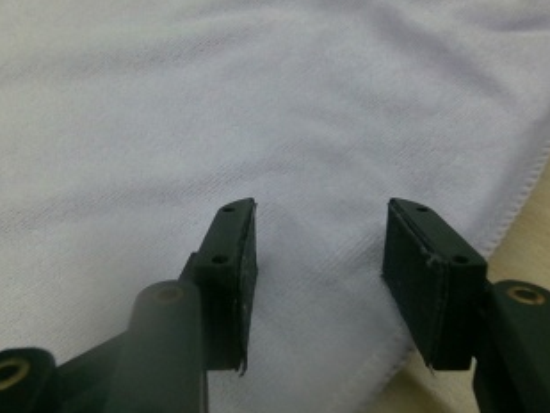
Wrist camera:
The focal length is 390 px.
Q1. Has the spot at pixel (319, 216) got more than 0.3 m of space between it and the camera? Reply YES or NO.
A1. NO.

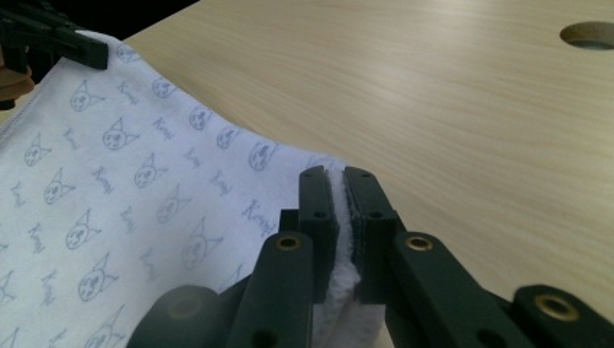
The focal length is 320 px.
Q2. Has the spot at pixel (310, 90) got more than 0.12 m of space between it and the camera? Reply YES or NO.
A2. YES.

